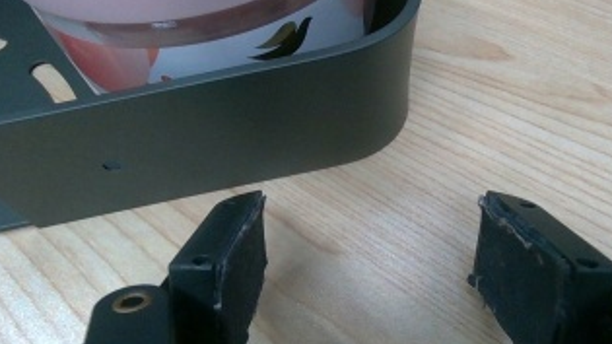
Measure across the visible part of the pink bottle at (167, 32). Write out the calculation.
Physical span ≈ 7.5 cm
Endpoints: (51, 32), (364, 32)
Span in pixels = 364 - 51 = 313 px
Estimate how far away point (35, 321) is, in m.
0.110
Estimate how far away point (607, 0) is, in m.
0.161
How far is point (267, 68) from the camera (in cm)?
9.3
